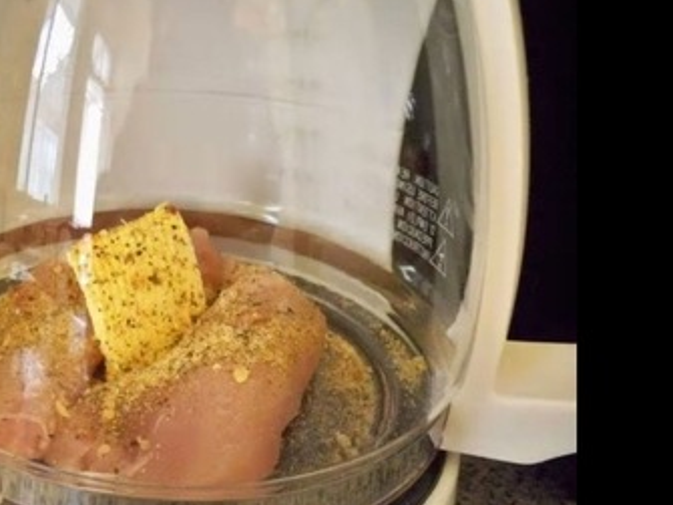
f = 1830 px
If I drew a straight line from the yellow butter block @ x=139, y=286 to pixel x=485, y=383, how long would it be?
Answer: 9.5 cm
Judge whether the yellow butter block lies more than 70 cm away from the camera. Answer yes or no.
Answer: no
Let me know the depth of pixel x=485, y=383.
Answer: 48.5 cm
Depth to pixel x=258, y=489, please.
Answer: 45.2 cm
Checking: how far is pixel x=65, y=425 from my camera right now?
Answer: 46.1 cm
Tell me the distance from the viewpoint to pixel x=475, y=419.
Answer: 48.8 cm
